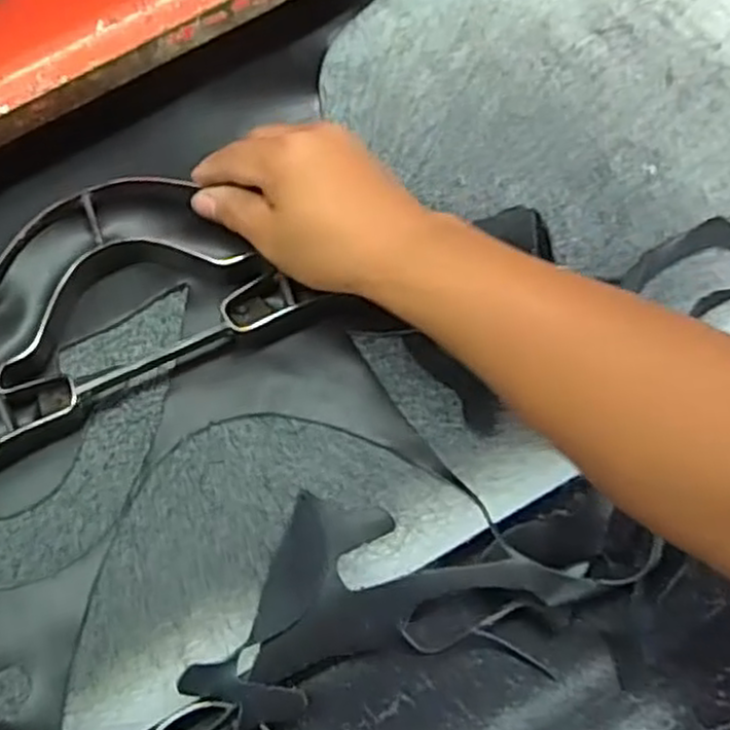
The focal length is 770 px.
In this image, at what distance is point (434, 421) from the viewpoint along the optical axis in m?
0.438

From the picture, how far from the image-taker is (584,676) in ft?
1.427

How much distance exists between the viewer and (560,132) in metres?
0.498

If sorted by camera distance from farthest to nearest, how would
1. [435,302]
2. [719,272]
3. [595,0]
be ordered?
[595,0]
[719,272]
[435,302]

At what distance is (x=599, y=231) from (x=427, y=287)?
163 millimetres

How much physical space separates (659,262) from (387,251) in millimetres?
191

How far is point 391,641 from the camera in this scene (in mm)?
410

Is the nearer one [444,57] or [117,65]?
[117,65]

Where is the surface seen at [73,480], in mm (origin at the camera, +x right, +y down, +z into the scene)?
(-162, 64, 404)

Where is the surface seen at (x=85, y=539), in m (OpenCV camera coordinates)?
(-0.152, 0.095, 0.397)

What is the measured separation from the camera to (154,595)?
15.48 inches

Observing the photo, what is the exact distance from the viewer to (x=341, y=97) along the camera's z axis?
49.1 centimetres

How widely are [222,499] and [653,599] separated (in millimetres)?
244

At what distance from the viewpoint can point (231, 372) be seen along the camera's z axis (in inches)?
17.02

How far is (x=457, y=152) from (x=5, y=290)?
282 millimetres

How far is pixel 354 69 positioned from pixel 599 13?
0.161 meters

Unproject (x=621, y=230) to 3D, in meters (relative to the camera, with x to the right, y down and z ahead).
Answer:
(0.145, -0.078, 0.482)

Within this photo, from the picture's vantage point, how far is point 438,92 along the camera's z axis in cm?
49.8

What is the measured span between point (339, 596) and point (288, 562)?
1.25 inches

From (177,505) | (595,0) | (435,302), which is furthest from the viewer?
(595,0)

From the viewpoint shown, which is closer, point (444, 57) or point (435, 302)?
point (435, 302)

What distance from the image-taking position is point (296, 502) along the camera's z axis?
1.358 ft

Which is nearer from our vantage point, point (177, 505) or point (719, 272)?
point (177, 505)
